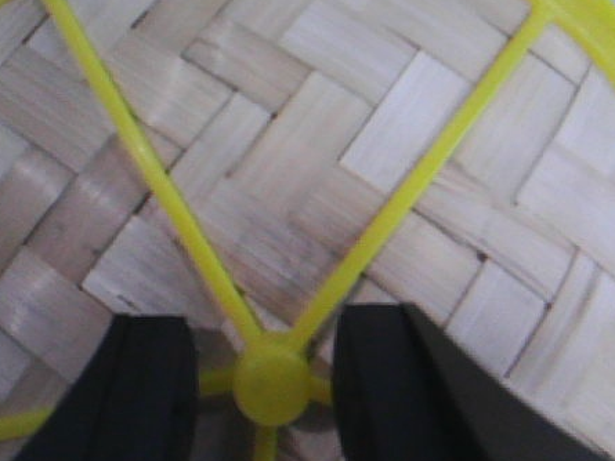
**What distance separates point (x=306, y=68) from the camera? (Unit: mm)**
Around 141mm.

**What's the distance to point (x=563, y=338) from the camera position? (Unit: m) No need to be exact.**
Maybe 0.15m.

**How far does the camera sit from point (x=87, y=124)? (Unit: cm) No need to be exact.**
The depth is 14cm.

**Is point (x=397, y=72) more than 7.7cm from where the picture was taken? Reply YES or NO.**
YES

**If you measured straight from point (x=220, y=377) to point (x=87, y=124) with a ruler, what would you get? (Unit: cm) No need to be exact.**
That's roughly 6cm.

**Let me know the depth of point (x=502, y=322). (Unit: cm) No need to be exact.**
Somewhere near 14cm.

